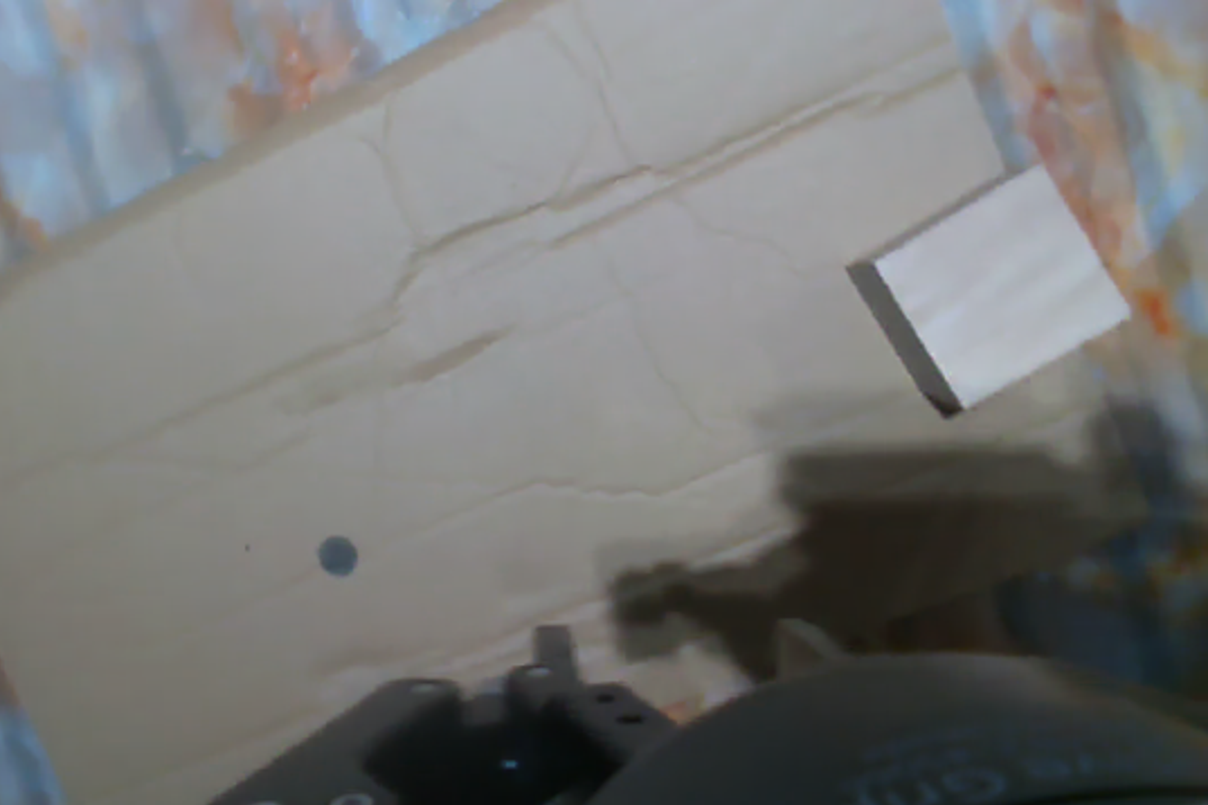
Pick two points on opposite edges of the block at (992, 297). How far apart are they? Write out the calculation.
Physical size ~ 6.0 cm
Endpoints: (943, 214), (1035, 369)
Apparent size = sqrt((1035 - 943)**2 + (369 - 214)**2) = 180 px
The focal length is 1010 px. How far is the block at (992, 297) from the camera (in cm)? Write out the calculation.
Depth = focal length * physical size / apparent size = 1010 * 6.0 / 180 = 33.7 cm
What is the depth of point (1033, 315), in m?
0.336
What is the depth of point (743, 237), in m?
0.404
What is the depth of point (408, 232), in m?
0.427
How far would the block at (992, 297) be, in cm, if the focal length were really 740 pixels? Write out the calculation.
Depth = focal length * physical size / apparent size = 740 * 6.0 / 180 = 24.7 cm
